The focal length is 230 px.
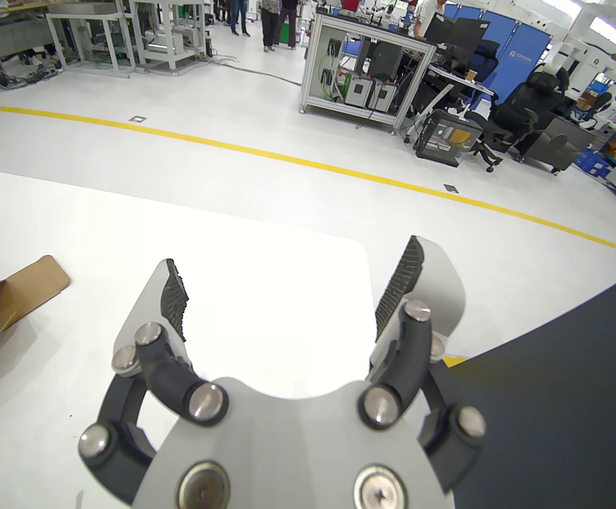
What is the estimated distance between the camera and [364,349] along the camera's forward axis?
0.314 metres

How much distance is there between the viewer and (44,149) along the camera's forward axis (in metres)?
1.613

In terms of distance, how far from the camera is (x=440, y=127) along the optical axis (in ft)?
7.212

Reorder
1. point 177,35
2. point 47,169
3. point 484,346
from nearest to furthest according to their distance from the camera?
1. point 484,346
2. point 47,169
3. point 177,35

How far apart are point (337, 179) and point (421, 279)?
6.124 ft

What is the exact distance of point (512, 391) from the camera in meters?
0.570

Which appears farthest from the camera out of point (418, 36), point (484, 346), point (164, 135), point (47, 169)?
point (418, 36)

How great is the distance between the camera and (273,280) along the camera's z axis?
1.205 feet

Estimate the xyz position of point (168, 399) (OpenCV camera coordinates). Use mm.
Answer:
(-34, 40, 60)

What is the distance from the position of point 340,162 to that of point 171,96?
204.5cm

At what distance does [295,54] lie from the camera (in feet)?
15.490

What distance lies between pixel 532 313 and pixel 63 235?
205.5 centimetres

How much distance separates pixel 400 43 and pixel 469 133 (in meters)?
1.131

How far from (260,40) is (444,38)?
4.781 m

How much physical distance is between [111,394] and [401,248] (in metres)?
1.543

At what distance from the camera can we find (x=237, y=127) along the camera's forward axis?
7.232ft

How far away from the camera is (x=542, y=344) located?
558 mm

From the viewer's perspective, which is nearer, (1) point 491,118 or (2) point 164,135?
(2) point 164,135

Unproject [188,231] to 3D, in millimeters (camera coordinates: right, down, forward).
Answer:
(-193, -30, 408)

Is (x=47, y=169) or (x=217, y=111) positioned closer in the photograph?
(x=47, y=169)

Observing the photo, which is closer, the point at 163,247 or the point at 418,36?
the point at 163,247

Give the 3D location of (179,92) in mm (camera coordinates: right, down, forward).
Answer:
(-1373, -1806, 2600)

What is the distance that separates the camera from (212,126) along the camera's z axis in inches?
84.42
